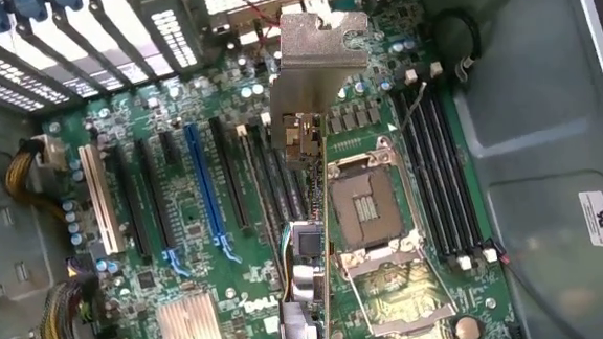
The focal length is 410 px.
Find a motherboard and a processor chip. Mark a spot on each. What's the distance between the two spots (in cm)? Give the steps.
Motherboard: at (182, 199), depth ≈ 32.8 cm
Processor chip: at (362, 194), depth ≈ 32.3 cm
Gap in the image plane ≈ 14.2 cm
Depth gap = 32.8 − 32.3 = 0.5 cm
Straight-line distance = √(gap in the image plane² + depth gap²) = √(14.2² + 0.5²) = 14.2 cm
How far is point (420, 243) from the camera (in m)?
0.320
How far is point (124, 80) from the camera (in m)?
0.313
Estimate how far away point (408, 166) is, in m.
0.326
